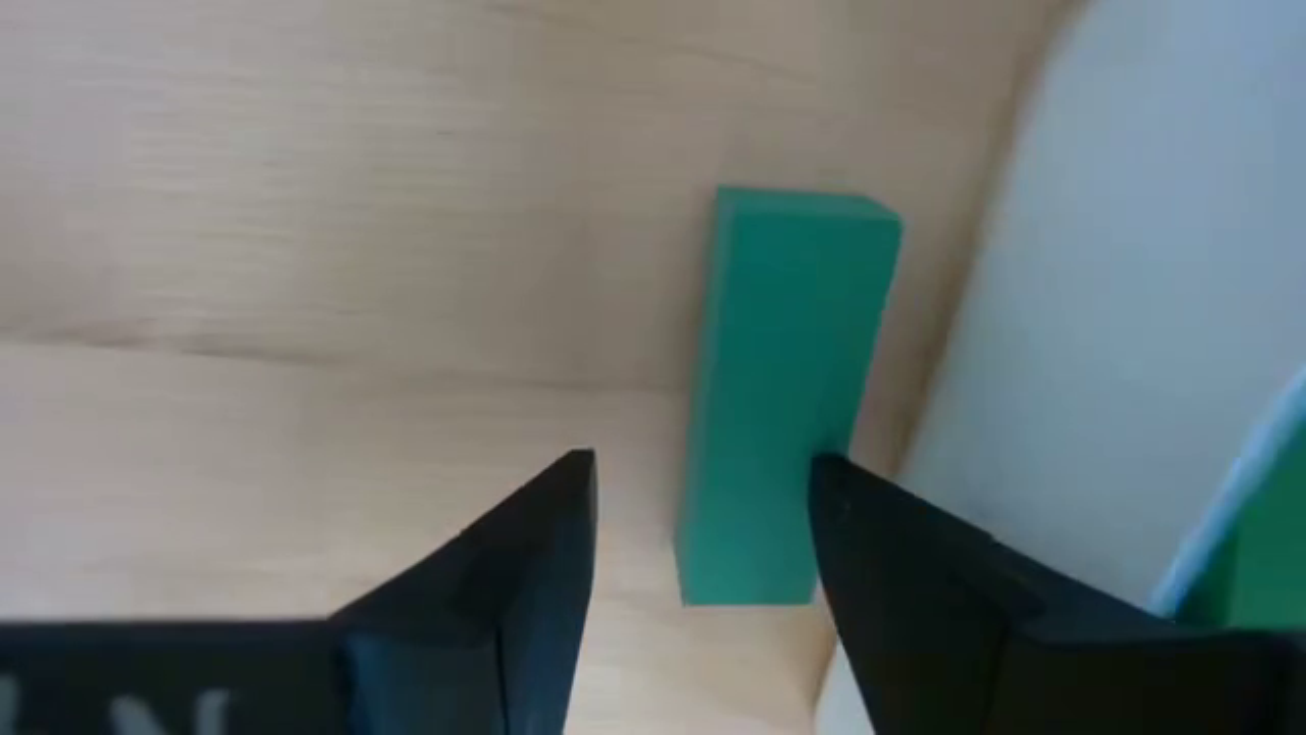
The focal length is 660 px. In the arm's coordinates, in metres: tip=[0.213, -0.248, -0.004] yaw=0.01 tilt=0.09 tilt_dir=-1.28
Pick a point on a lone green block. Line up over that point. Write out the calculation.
Lone green block: pixel (784, 386)
Spot straight below the gripper: (716, 474)
Error right in the image ~ 0.009 m
Error up in the image ~ 0.016 m
Image right, in the arm's axes = (cos(yaw), sin(yaw)) = (cos(0.01), sin(0.01)) = (1.000, 0.010)
Image up, in the arm's axes = (-sin(yaw), cos(yaw)) = (-0.010, 1.000)
Move = error right * image right + error up * image up = 0.009 * (1.000, 0.010) + 0.016 * (-0.010, 1.000) = (0.009, 0.016) m
New position = tip + move = (0.213, -0.248) + (0.009, 0.016) = (0.222, -0.232) m
Length of the move = sqrt(0.009**2 + 0.016**2) = 0.018 m
Lined up already (within 0.02 m)? 0.018 < 0.02, so yes
